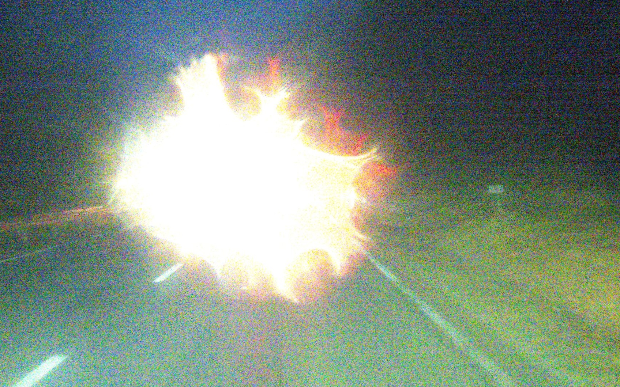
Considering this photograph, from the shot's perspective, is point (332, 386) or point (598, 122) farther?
point (598, 122)

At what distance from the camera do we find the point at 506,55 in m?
39.5

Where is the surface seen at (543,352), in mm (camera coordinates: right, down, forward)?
(1927, 1302, 10347)

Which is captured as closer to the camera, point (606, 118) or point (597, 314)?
point (597, 314)

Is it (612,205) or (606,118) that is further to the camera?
(606,118)

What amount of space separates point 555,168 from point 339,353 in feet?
63.8

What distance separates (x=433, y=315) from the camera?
14722 millimetres

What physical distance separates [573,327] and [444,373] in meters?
2.47

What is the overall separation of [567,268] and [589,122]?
1425 centimetres

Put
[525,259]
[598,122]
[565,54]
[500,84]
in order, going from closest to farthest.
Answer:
[525,259]
[598,122]
[565,54]
[500,84]

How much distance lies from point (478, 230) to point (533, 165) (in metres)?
10.6

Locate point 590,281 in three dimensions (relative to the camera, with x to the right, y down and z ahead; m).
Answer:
(3.24, 1.01, 14.50)

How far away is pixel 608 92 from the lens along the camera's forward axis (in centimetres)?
2979

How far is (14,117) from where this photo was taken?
143 ft

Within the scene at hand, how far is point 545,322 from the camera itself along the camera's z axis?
12645mm

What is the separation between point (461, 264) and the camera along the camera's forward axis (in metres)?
21.2

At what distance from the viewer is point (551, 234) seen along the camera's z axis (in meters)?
20.4

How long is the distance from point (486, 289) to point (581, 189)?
13.4 metres

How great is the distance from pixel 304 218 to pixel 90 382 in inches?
977

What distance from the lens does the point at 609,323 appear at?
12.2 m

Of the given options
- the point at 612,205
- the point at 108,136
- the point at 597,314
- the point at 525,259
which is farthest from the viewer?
the point at 108,136

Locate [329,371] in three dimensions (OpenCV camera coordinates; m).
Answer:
(0.16, 1.48, 10.48)

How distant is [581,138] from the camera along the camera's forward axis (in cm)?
2926
